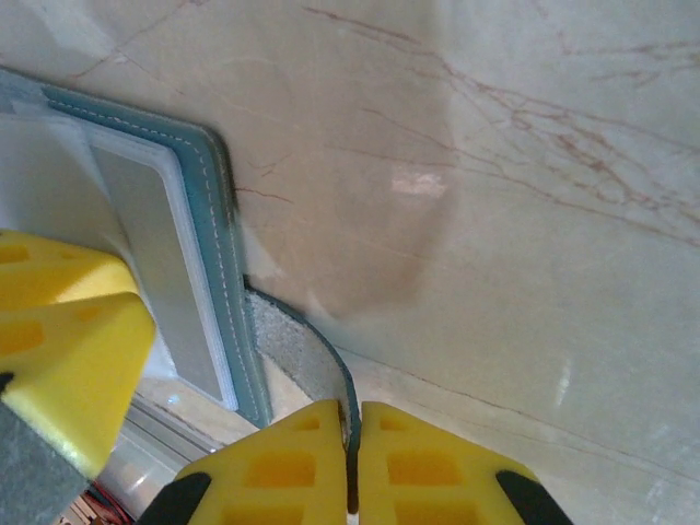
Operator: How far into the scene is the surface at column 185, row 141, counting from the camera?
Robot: The camera is 8.5 centimeters from the surface at column 185, row 141.
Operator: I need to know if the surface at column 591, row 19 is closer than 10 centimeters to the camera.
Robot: yes
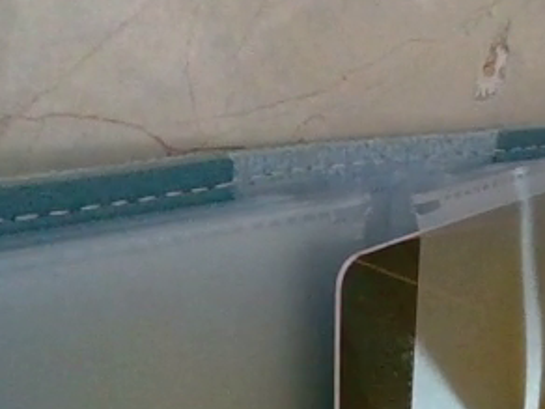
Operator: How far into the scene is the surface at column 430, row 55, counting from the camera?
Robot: The camera is 9.8 centimeters from the surface at column 430, row 55.
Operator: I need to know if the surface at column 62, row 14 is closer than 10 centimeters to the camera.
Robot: yes
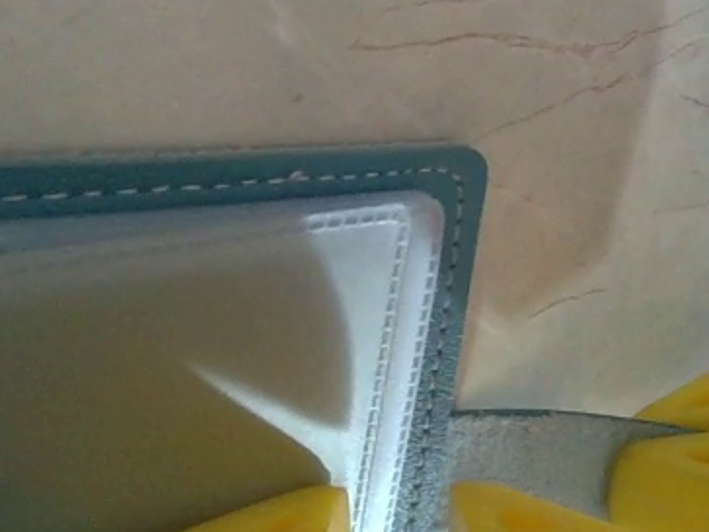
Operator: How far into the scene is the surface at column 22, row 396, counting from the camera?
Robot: The camera is 7.1 centimeters from the surface at column 22, row 396.
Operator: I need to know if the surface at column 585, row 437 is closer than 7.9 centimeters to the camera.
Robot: no
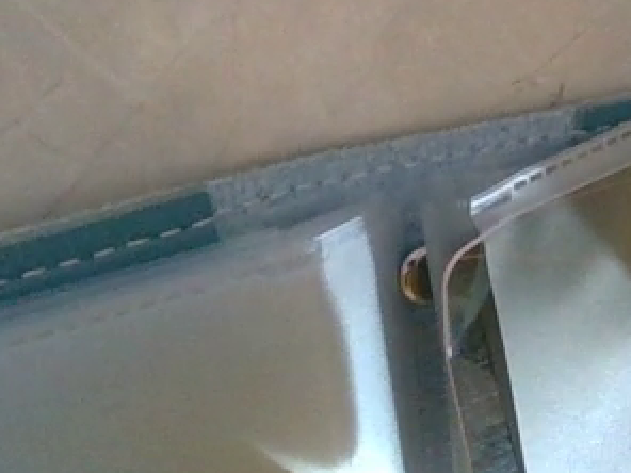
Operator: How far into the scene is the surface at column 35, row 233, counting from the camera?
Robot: The camera is 8.2 centimeters from the surface at column 35, row 233.
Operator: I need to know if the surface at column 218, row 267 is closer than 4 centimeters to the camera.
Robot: no
